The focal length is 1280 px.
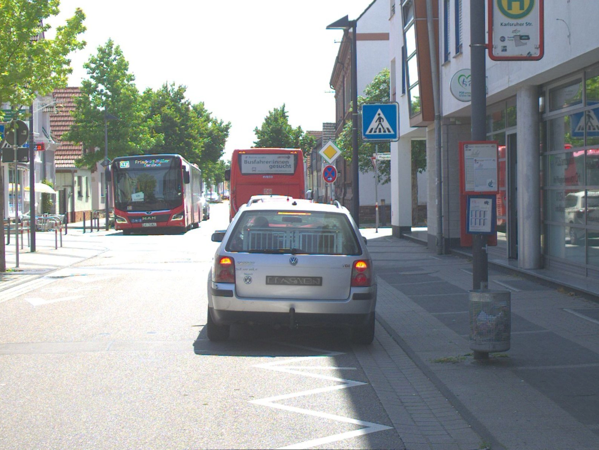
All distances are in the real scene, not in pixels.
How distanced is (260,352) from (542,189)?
32.4 feet

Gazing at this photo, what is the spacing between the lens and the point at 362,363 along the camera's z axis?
11709 mm

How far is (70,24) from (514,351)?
61.2 feet

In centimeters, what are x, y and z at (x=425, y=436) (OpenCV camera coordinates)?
(81, 134, 824)

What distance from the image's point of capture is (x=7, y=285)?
22.1m

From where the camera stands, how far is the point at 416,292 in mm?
19472

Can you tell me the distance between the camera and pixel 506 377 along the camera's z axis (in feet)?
34.8

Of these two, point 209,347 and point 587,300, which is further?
point 587,300

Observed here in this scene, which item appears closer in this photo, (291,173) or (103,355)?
(103,355)

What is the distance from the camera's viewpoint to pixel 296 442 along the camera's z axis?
7.90m

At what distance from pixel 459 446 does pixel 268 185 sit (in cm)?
3532

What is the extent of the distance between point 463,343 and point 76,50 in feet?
53.0

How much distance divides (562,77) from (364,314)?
8.66m

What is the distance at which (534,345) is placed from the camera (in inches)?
501

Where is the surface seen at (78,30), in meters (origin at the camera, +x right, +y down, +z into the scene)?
(-4.55, -3.95, 26.30)

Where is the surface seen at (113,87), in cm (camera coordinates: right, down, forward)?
(-933, -685, 6439)

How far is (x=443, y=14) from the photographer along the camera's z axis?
29762 mm

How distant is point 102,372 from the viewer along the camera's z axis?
10741mm

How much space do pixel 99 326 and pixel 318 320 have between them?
3665mm

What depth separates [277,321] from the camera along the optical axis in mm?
12281

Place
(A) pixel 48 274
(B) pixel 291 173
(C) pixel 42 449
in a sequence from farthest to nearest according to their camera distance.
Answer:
(B) pixel 291 173 → (A) pixel 48 274 → (C) pixel 42 449

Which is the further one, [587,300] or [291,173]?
[291,173]

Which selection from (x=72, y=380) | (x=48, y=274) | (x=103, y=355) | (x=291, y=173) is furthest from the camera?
(x=291, y=173)
